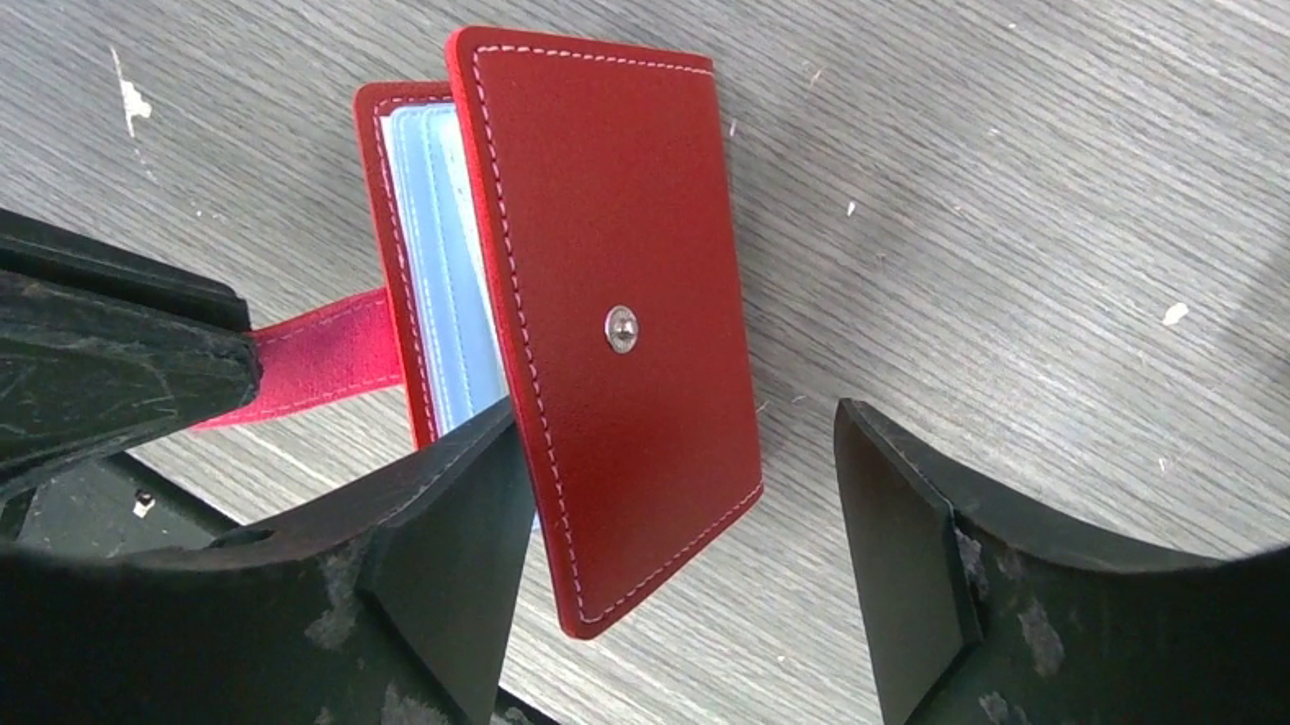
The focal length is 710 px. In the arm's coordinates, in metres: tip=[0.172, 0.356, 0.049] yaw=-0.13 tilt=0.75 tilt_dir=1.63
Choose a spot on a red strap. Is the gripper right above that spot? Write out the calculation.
Red strap: pixel (329, 352)
Where the gripper would land: (682, 414)
Gap right in the picture ≈ -0.064 m
Gap up in the picture ≈ 0.015 m
Picture right, in the arm's axes = (cos(yaw), sin(yaw)) = (cos(-0.13), sin(-0.13)) = (0.992, -0.130)
Picture up, in the arm's axes = (-sin(yaw), cos(yaw)) = (0.130, 0.992)
Move = gap right × picture right + gap up × picture up = -0.064 × (0.992, -0.130) + 0.015 × (0.130, 0.992) = (-0.062, 0.023) m
Goal = tip + move = (0.172, 0.356) + (-0.062, 0.023) = (0.110, 0.379) m
Length of the move = √((-0.062)² + 0.023²) = 0.066 m
Lined up (within 0.02 m)? 0.066 ≥ 0.02, so no
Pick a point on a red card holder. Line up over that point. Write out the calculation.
Red card holder: pixel (589, 123)
Where the gripper would land: (682, 414)
Gap right in the picture ≈ -0.014 m
Gap up in the picture ≈ 0.058 m
Picture right, in the arm's axes = (cos(yaw), sin(yaw)) = (cos(-0.13), sin(-0.13)) = (0.992, -0.130)
Picture up, in the arm's axes = (-sin(yaw), cos(yaw)) = (0.130, 0.992)
Move = gap right × picture right + gap up × picture up = -0.014 × (0.992, -0.130) + 0.058 × (0.130, 0.992) = (-0.006, 0.059) m
Goal = tip + move = (0.172, 0.356) + (-0.006, 0.059) = (0.166, 0.415) m
Length of the move = √((-0.006)² + 0.059²) = 0.059 m
Lined up already (within 0.02 m)? 0.059 ≥ 0.02, so no
